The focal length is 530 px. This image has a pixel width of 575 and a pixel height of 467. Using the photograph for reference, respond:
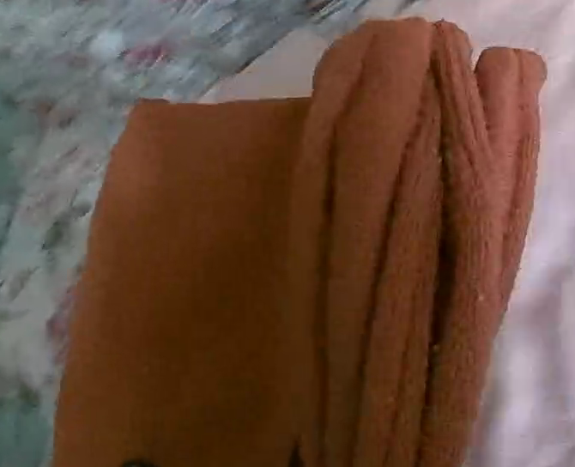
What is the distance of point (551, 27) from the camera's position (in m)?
0.20

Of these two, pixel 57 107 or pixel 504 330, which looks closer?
pixel 504 330

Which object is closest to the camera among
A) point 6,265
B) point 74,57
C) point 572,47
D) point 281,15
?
point 572,47

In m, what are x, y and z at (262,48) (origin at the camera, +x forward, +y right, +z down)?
(0.472, -0.027, -0.170)

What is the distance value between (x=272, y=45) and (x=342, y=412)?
0.43 meters

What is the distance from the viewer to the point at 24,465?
0.70 m

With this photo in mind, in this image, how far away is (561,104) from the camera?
190 mm

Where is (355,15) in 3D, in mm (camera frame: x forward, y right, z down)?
(324, 40, -142)

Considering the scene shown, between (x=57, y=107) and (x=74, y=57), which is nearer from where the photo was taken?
(x=74, y=57)

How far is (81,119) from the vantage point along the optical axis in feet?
2.23

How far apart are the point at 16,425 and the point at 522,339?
773 millimetres

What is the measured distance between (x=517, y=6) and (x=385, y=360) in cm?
20.2

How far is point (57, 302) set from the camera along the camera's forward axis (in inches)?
25.16

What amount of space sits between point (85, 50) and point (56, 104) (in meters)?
0.18

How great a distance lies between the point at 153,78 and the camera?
1.847 ft

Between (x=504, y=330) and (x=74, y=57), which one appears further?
(x=74, y=57)

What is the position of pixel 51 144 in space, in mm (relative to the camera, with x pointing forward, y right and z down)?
(690, -331, -132)

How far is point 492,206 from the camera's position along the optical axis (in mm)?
92

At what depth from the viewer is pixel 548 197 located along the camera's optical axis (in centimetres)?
18.8

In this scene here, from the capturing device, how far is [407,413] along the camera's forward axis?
0.08 m

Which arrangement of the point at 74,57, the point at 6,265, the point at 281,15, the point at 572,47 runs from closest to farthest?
the point at 572,47
the point at 281,15
the point at 74,57
the point at 6,265

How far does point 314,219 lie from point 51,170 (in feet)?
2.09

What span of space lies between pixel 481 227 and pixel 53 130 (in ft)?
2.40
